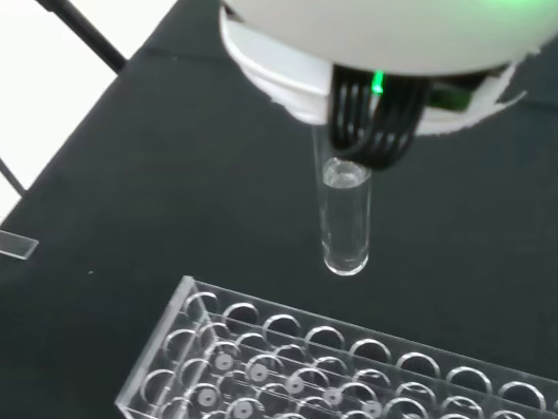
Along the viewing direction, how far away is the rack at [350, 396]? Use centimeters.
37.8
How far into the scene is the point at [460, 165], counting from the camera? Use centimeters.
49.3
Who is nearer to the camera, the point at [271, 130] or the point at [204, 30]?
point at [271, 130]
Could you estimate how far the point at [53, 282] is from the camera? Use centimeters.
46.3
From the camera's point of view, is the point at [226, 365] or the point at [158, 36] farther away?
point at [158, 36]
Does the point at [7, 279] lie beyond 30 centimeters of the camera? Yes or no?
yes
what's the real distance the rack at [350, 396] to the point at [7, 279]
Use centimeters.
26.3
